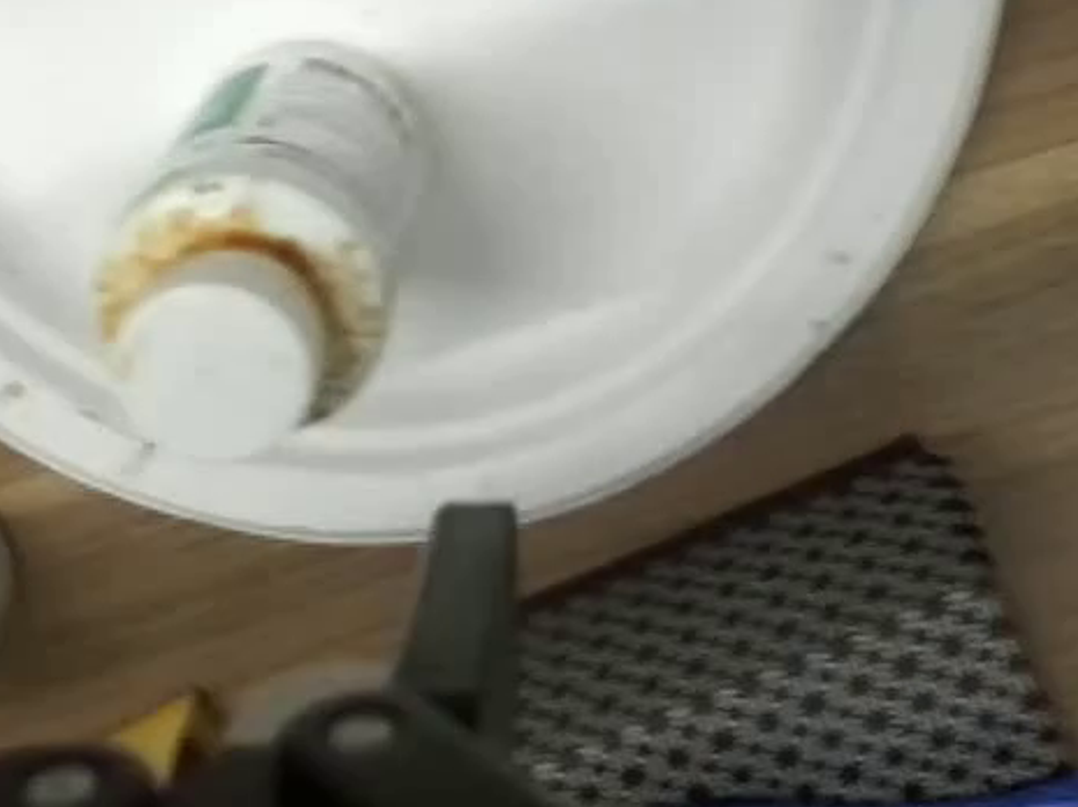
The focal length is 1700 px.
Input: Can you tell how far the white bottle at column 242, row 281 is from the camera?
Output: about 8.7 inches
Input: Looking at the white bottle at column 242, row 281, how wide is it?
Output: about 1.5 inches
